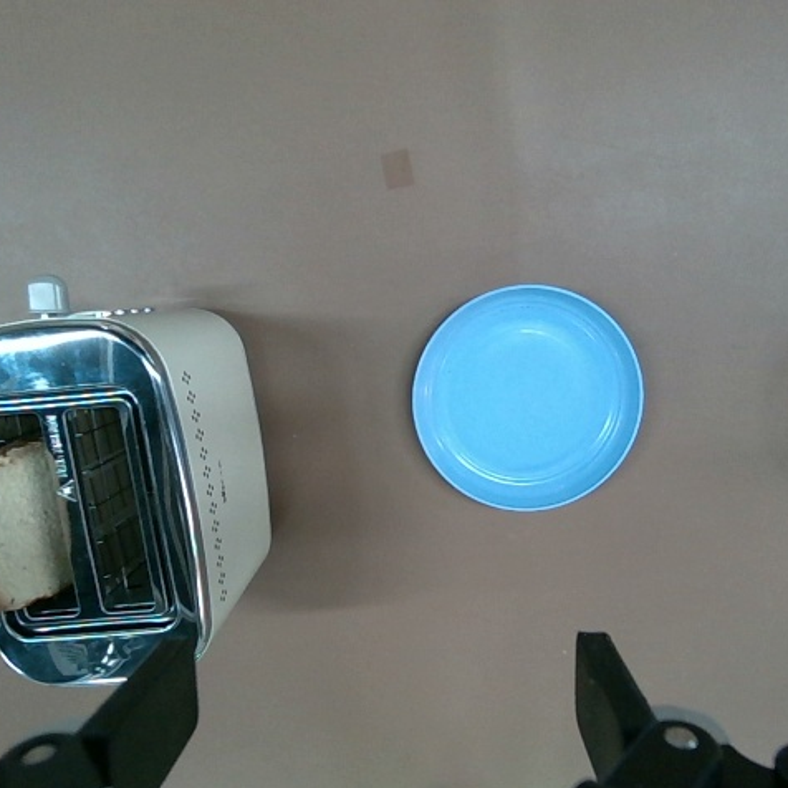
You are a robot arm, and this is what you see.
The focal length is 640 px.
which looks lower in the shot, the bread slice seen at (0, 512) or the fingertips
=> The fingertips
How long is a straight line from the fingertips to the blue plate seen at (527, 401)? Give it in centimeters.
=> 42.1 centimetres
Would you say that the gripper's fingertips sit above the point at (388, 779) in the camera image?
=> Yes
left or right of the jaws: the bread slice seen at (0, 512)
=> Left
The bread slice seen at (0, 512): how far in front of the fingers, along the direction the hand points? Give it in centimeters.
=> 22.0 centimetres
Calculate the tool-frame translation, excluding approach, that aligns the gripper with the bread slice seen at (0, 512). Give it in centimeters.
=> 25.1 centimetres to the left, 2.3 centimetres down
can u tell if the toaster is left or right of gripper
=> Left
